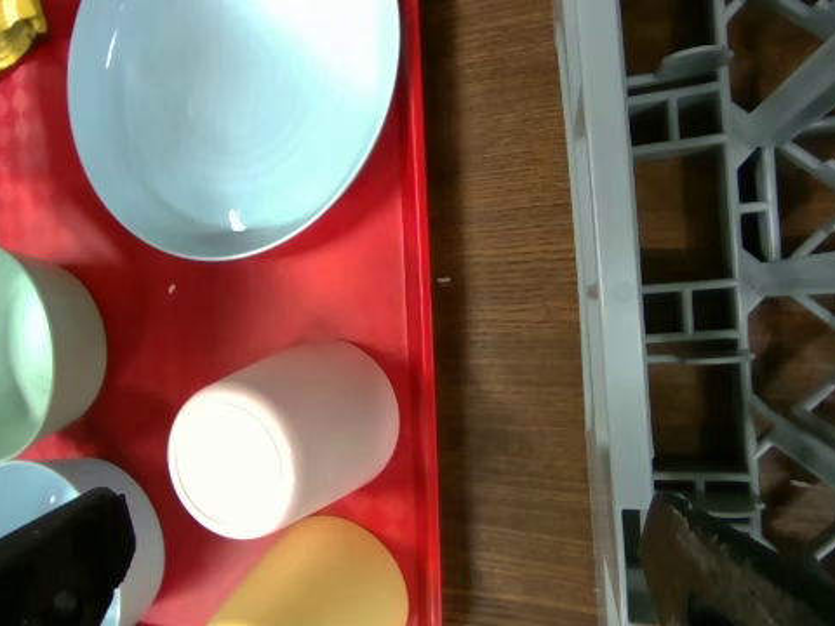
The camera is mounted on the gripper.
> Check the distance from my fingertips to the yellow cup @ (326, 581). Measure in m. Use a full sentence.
The gap between the jaw tips and the yellow cup @ (326, 581) is about 0.163 metres.
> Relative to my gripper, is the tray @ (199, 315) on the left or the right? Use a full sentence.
Relative to the end effector, the tray @ (199, 315) falls on the left.
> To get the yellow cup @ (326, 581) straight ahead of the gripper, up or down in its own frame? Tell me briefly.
Shift down.
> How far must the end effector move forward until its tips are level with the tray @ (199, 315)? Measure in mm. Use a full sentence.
The fingertips would come level with the tray @ (199, 315) after a forward move of 201 millimetres.
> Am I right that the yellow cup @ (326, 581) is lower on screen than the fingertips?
Yes.
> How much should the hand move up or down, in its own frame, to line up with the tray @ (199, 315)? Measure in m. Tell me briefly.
The gripper should go 0.057 metres down.
